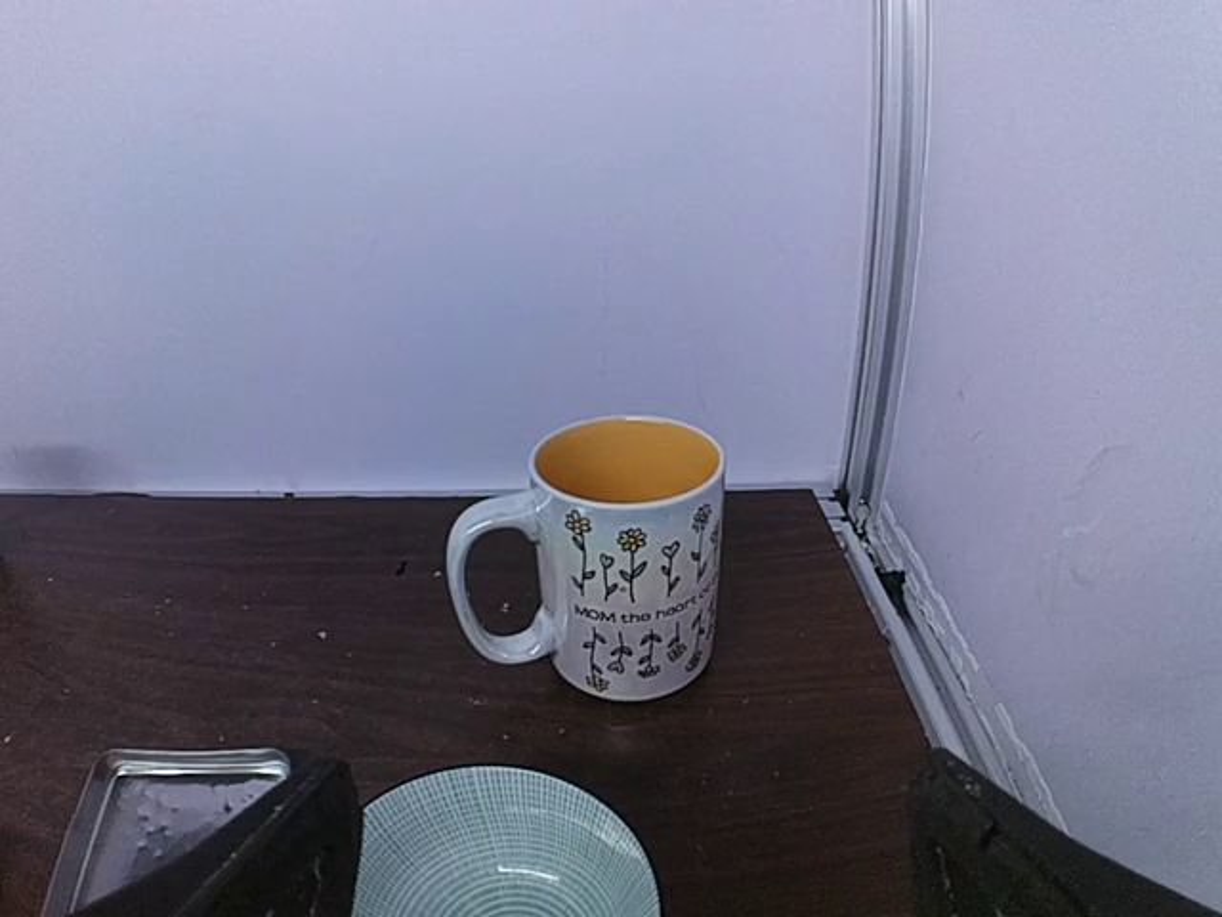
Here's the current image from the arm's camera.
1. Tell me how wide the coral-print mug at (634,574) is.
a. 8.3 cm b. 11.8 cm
b. 11.8 cm
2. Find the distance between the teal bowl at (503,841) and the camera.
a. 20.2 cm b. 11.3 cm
a. 20.2 cm
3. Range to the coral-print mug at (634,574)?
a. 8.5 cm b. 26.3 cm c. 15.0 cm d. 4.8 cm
b. 26.3 cm
